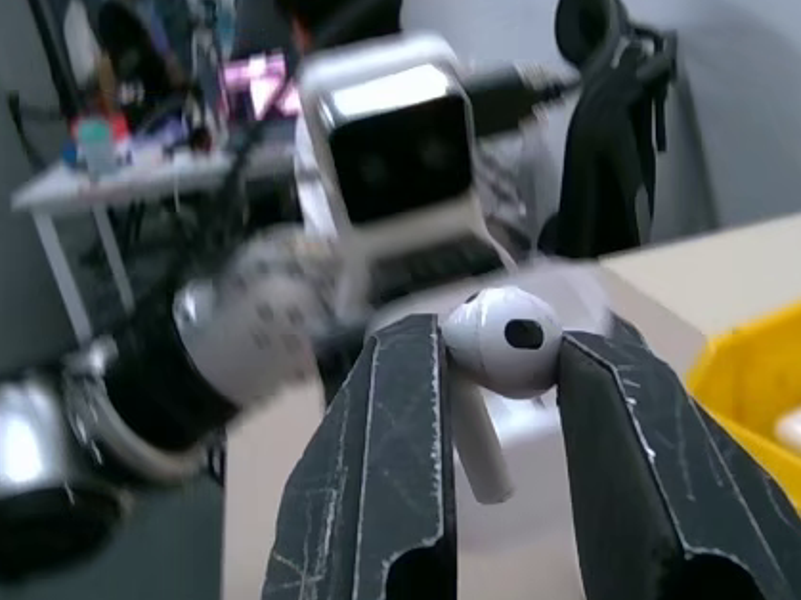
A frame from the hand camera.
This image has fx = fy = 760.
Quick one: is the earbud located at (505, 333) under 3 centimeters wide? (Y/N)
Y
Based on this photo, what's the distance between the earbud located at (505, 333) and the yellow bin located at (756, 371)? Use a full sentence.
distance from the earbud located at (505, 333) to the yellow bin located at (756, 371) is roughly 40.5 centimeters
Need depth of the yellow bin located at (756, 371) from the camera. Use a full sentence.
The range from the camera to the yellow bin located at (756, 371) is 45.9 centimeters.
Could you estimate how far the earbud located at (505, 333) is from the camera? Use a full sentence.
The earbud located at (505, 333) lies at roughly 9.8 centimeters from the camera.
